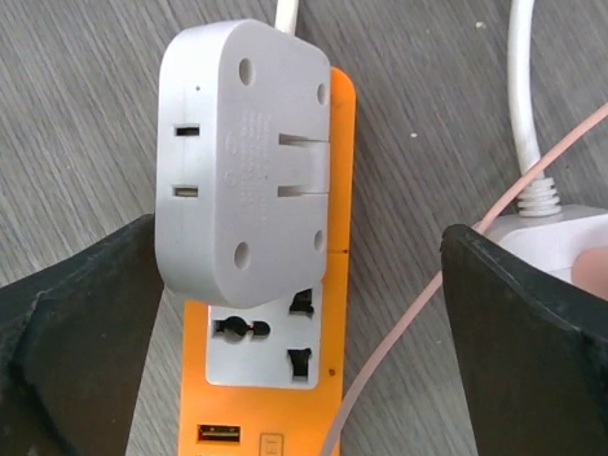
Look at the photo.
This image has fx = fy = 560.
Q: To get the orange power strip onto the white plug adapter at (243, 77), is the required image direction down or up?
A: Up
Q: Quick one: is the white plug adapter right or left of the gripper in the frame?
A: Left
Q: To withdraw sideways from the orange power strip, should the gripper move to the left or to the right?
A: Right
